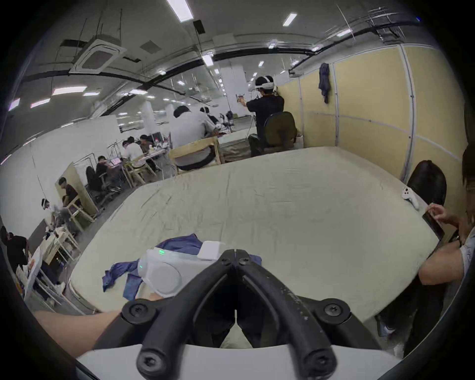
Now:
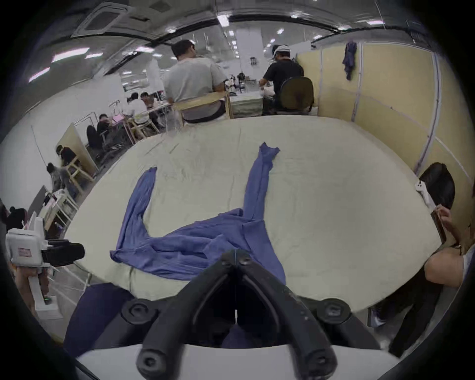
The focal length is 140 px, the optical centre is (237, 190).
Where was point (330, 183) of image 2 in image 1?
[311, 220]
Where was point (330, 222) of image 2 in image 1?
[310, 258]
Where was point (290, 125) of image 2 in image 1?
[274, 165]
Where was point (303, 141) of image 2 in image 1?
[286, 180]
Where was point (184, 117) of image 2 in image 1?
[178, 164]
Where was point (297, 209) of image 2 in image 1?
[279, 250]
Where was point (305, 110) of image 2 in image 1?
[290, 142]
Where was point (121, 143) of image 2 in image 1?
[120, 186]
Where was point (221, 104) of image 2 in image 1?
[211, 150]
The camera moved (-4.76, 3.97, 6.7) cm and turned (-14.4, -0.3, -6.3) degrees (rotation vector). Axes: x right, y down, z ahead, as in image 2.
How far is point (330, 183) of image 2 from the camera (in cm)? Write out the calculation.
Match in image 1: (311, 220)
Lens distortion: too large to triangulate
Estimated depth ≈ 38.8 cm
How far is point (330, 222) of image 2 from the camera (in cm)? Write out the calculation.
Match in image 1: (310, 258)
Lens distortion: too large to triangulate
Estimated depth ≈ 29.6 cm
